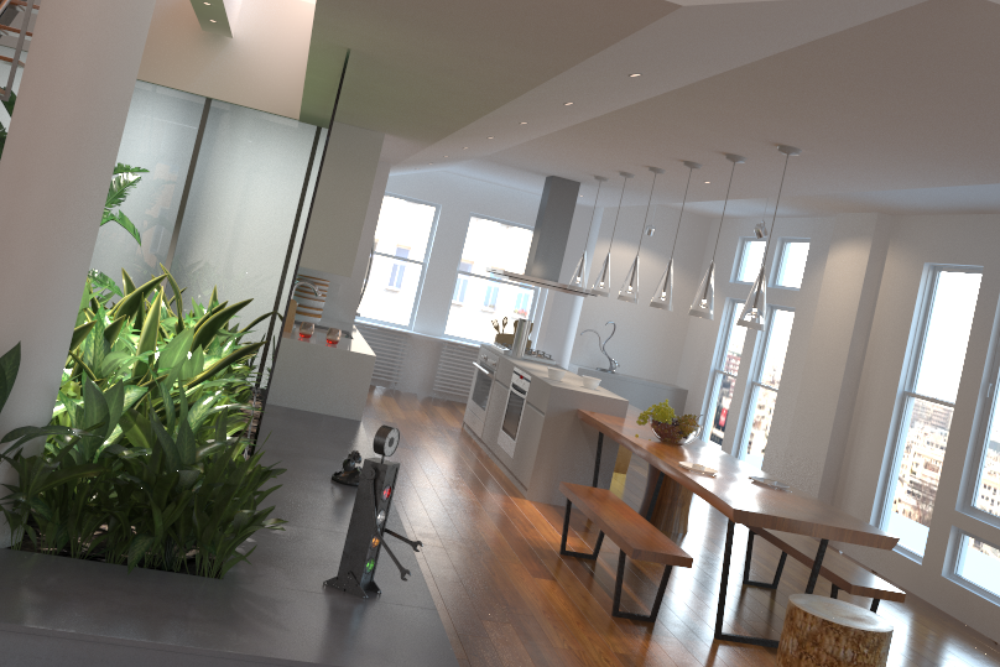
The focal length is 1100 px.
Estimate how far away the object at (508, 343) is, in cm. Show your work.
Endpoints: (494, 340), (531, 345)
True span ≈ 37.0 cm
Apparent span = √((531 − 494)² + (345 − 340)²) = 37 px
Depth = focal length × true span / apparent span = 1100 × 37.0 / 37 = 1100.0 cm
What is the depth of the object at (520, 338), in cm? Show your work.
Endpoints: (525, 318), (518, 358)
True span ≈ 35.7 cm
Apparent span = √((525 − 518)² + (358 − 318)²) = 41 px
Depth = focal length × true span / apparent span = 1100 × 35.7 / 41 = 957.8 cm
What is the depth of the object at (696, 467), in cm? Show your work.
Endpoints: (679, 462), (716, 473)
True span ≈ 21.1 cm
Apparent span = √((716 − 679)² + (473 − 462)²) = 39 px
Depth = focal length × true span / apparent span = 1100 × 21.1 / 39 = 595.1 cm
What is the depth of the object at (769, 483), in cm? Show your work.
Endpoints: (749, 478), (789, 489)
True span ≈ 23.2 cm
Apparent span = √((789 − 749)² + (489 − 478)²) = 41 px
Depth = focal length × true span / apparent span = 1100 × 23.2 / 41 = 622.4 cm
